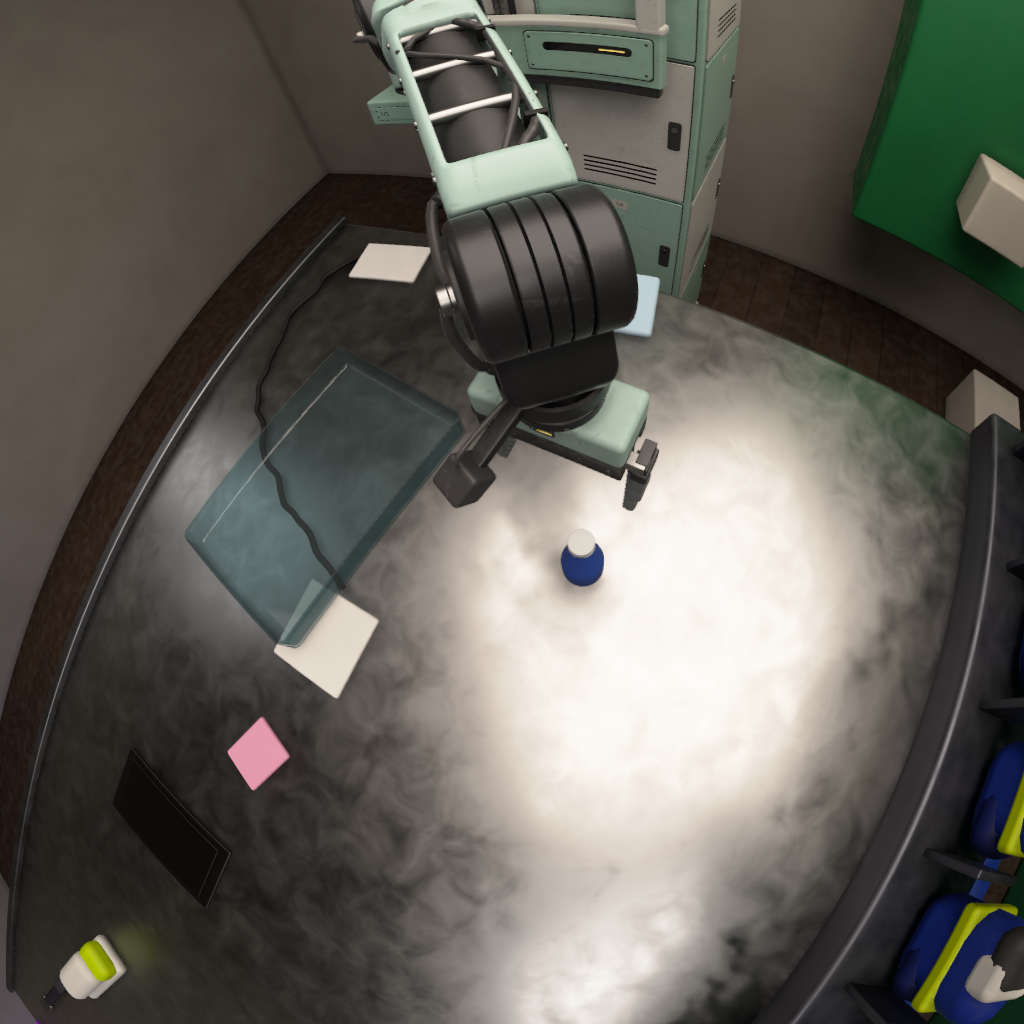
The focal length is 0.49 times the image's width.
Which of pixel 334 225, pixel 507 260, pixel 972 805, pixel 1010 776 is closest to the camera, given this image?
pixel 507 260

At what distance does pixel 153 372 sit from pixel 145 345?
0.16 metres

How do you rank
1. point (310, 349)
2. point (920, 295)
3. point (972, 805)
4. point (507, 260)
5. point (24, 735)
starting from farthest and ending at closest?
point (24, 735), point (920, 295), point (310, 349), point (972, 805), point (507, 260)

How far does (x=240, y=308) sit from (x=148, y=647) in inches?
79.37

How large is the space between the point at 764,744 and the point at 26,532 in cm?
289.2

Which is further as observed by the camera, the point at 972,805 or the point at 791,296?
the point at 791,296

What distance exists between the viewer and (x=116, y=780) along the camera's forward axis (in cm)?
57.7

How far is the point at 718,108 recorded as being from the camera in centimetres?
68.3

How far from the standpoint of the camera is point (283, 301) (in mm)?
852

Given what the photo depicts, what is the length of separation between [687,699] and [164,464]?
3.064 feet

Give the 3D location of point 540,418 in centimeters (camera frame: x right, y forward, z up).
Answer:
(1.6, 27.6, 5.2)

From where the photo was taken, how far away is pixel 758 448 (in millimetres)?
607

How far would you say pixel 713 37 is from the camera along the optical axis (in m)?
0.48

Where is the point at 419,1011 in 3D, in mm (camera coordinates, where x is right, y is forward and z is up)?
(-123, 415, -664)

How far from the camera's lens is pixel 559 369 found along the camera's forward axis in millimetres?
249

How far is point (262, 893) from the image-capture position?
496 millimetres

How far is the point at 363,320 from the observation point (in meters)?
0.79

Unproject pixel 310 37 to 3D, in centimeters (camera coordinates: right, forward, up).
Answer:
(-94.8, 144.0, 223.3)

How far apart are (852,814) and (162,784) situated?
973 mm

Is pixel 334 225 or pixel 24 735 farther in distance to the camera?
pixel 24 735

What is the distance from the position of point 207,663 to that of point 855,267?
92.25 inches

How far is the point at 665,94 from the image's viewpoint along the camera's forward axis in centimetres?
58.4

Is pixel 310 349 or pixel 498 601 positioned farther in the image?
pixel 310 349
